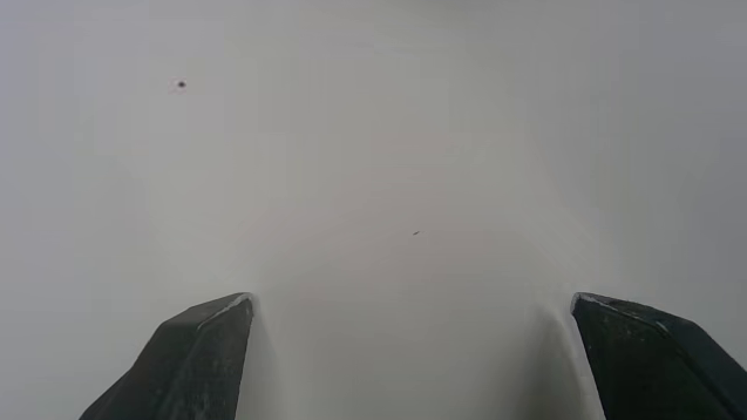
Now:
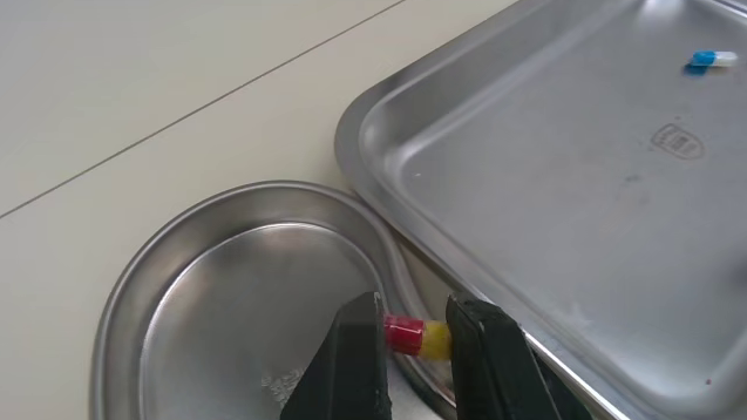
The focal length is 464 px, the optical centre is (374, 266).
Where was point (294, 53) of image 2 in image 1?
out of view
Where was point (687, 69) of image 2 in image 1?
out of view
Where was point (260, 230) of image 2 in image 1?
out of view
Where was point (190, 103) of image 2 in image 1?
out of view
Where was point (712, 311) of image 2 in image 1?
out of view
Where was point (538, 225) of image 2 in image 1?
out of view
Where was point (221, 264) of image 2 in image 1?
out of view
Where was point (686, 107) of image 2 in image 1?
out of view
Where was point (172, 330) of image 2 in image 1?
out of view
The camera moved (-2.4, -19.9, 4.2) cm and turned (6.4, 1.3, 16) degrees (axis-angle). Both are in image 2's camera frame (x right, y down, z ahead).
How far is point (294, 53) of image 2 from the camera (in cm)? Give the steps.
Same point in image 1: out of view, so can't triangulate
Estimated depth: about 26.2 cm
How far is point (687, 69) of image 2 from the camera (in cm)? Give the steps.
Same point in image 1: out of view, so can't triangulate
Estimated depth: about 25.6 cm
